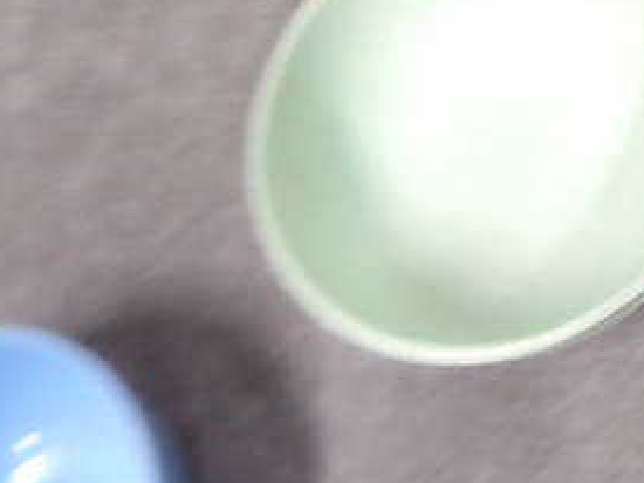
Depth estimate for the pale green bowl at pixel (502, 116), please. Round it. approximately 33 centimeters
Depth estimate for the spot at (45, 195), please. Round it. approximately 41 centimeters
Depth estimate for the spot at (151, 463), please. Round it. approximately 30 centimeters
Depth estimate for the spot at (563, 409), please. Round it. approximately 30 centimeters
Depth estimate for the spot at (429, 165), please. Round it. approximately 34 centimeters
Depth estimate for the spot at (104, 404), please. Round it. approximately 33 centimeters
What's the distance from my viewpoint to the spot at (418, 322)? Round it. approximately 29 centimeters
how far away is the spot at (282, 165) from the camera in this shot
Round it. approximately 31 centimeters
